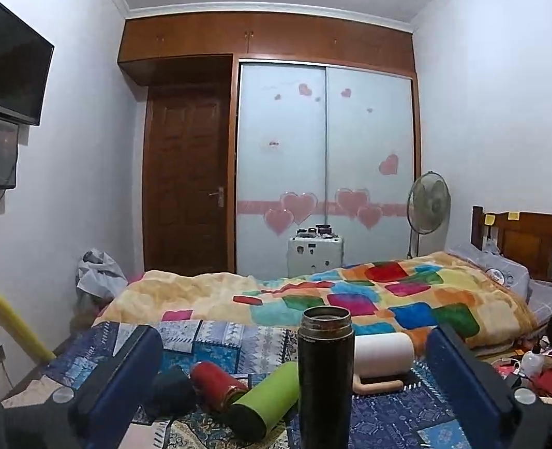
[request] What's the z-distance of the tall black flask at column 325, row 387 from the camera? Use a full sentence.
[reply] The tall black flask at column 325, row 387 lies at roughly 30.1 cm from the camera.
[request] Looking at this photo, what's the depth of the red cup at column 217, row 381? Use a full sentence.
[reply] The estimated depth of the red cup at column 217, row 381 from the camera is 44.1 cm.
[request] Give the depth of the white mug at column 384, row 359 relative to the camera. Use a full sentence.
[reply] The white mug at column 384, row 359 is at a depth of 50.1 cm.
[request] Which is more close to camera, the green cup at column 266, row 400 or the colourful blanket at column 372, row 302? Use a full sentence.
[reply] Of the green cup at column 266, row 400 and the colourful blanket at column 372, row 302, the shallower in depth is the green cup.
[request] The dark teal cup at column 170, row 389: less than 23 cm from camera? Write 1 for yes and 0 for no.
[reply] 0
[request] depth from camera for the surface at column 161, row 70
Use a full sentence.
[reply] The distance from the camera to the surface at column 161, row 70 is 244.6 cm.
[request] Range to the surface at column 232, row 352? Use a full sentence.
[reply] Seen from the camera, the surface at column 232, row 352 lies at a depth of 72.4 cm.
